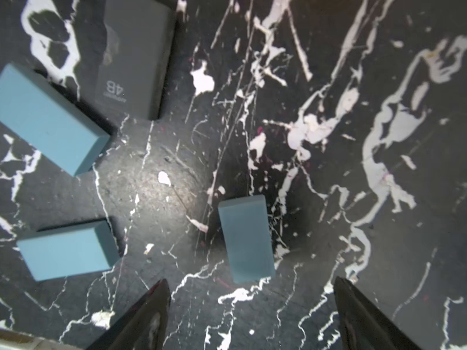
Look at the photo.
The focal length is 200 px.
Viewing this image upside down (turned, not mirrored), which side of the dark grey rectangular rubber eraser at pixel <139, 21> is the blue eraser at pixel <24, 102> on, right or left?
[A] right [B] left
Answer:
[A]
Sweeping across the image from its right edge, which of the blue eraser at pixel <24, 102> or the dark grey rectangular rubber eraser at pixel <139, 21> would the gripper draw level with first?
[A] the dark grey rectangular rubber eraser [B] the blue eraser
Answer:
[A]
